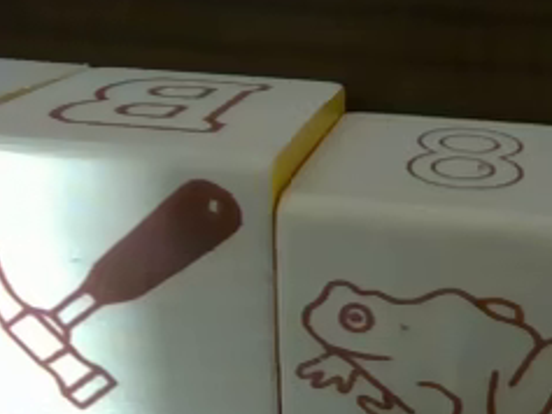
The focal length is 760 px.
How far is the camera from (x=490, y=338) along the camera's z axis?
0.06m

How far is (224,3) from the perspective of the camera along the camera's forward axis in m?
0.09

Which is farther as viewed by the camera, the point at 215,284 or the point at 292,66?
the point at 292,66

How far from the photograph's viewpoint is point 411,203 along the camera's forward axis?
0.06 meters

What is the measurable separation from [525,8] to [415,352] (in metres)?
0.04

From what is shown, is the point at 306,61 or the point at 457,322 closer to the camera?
the point at 457,322

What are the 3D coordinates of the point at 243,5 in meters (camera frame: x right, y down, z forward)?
(-0.003, -0.023, 0.089)

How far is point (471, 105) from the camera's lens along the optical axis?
8.5cm

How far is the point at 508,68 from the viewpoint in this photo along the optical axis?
82mm

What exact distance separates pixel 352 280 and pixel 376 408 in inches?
0.51

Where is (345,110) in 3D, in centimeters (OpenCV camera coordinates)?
(0.8, -1.1, 8.9)

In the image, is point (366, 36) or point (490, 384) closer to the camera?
point (490, 384)

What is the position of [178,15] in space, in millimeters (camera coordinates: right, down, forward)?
(-11, -22, 91)

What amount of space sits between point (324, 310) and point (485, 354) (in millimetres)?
14

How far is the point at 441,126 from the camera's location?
8.1 centimetres

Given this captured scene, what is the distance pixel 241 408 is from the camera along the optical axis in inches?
2.82

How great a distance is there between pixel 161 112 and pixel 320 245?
0.02m

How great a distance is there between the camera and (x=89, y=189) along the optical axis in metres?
0.07

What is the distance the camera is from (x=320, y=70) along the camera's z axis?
8.9 centimetres

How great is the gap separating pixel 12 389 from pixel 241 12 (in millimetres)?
46

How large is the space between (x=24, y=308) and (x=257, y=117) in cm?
2.7
